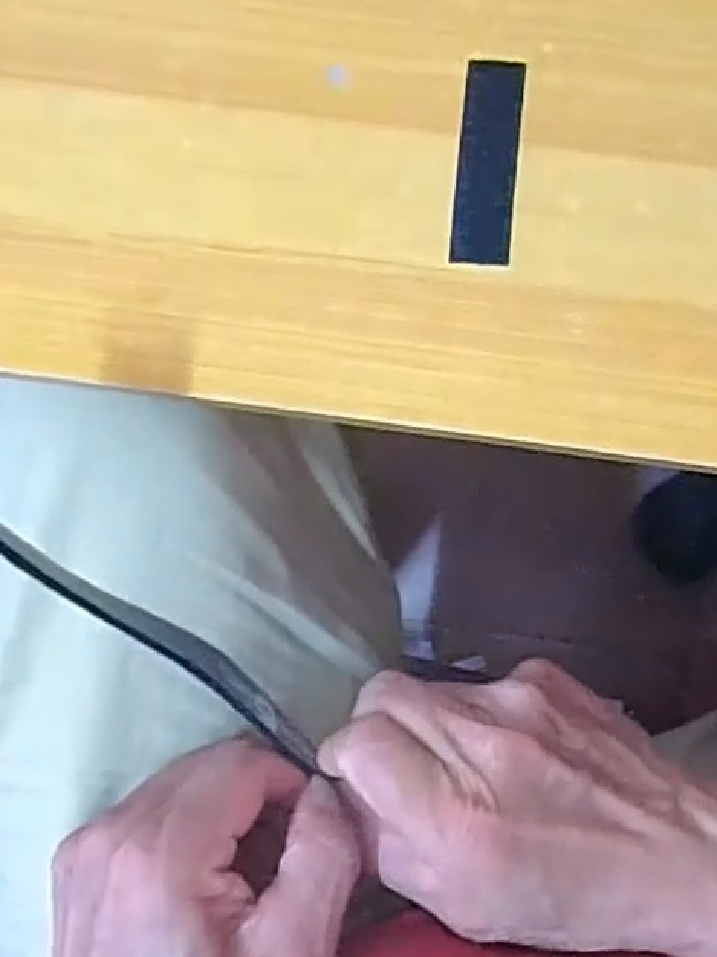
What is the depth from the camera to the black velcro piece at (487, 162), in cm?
30.8
